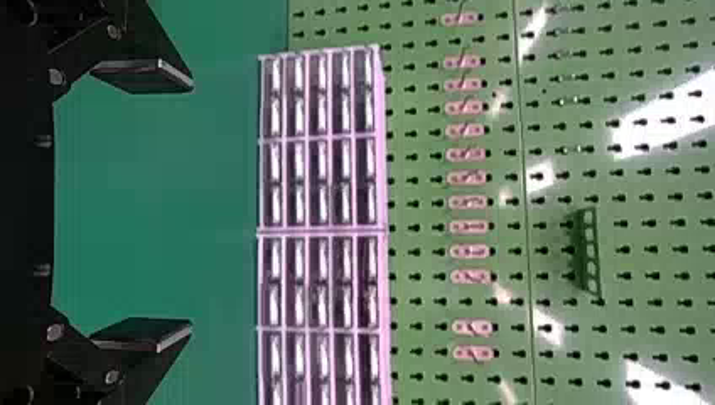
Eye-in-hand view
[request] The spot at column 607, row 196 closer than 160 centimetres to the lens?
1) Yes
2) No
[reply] 1
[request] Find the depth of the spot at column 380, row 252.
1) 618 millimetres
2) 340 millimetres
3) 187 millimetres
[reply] 1
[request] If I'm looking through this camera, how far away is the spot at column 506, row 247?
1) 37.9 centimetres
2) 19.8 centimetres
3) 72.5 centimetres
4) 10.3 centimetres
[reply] 3
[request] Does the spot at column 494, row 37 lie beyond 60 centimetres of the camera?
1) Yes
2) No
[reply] 1
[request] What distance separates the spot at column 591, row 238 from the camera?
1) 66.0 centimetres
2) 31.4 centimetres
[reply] 1
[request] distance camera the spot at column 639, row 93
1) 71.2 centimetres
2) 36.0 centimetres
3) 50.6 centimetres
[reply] 1
